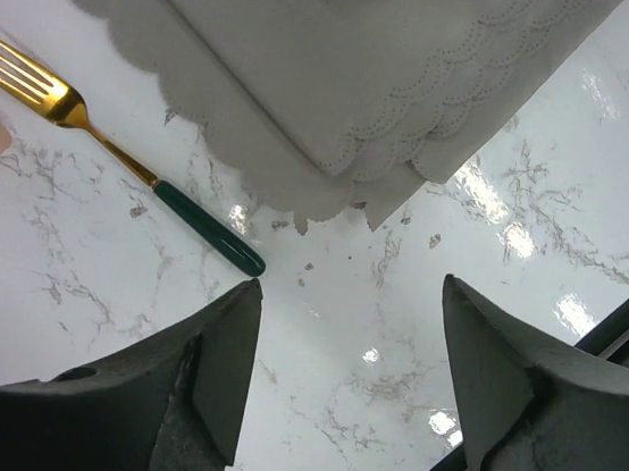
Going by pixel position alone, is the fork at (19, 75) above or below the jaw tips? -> In the image, the fork at (19, 75) is above the jaw tips.
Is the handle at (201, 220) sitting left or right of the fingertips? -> Left, no doubt.
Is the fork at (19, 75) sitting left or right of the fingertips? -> Left, no doubt.
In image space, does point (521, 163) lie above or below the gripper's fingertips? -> In the picture, point (521, 163) is above the gripper's fingertips.
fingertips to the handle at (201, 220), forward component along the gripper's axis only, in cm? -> 10 cm from the fingertips.
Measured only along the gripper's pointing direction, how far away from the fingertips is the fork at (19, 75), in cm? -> I'd say 14 cm.
